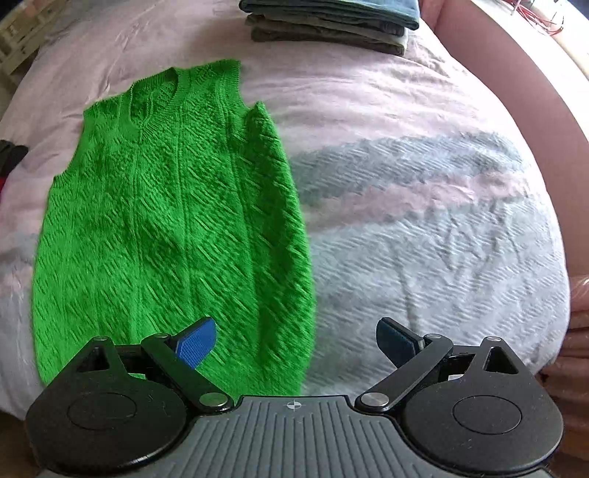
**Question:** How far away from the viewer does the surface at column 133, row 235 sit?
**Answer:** The camera is 12.4 inches from the surface at column 133, row 235.

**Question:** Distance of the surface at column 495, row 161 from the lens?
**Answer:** I'd say 12.7 inches.

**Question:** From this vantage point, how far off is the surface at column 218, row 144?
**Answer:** 14.0 inches or so.

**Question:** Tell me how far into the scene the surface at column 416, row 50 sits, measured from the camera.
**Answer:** Maybe 15.8 inches.

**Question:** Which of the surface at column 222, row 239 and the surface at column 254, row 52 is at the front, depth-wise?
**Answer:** The surface at column 222, row 239 is closer to the camera.

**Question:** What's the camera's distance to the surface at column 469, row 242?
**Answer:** It's about 11.9 inches away.

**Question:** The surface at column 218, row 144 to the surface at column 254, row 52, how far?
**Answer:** My estimate is 10.0 inches.

